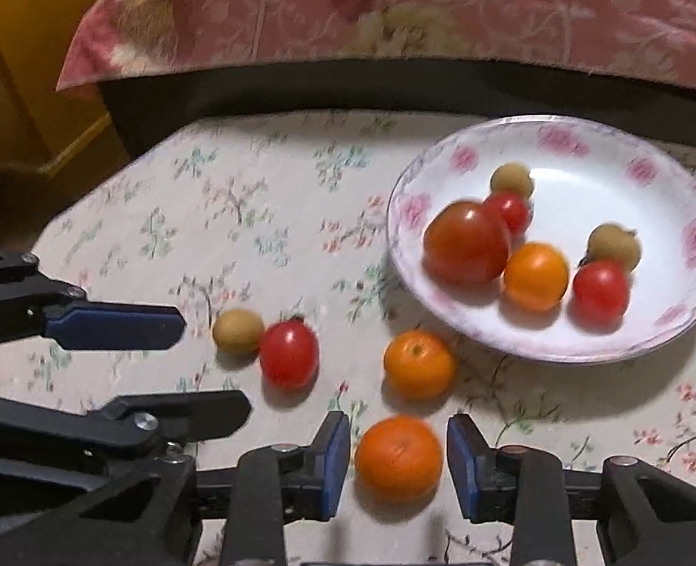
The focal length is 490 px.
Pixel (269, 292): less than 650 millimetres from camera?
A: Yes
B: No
A
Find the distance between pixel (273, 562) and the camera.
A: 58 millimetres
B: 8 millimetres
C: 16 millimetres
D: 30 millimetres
A
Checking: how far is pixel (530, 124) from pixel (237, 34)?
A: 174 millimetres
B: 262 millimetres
B
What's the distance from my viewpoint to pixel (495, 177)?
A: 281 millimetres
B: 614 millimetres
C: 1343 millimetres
A
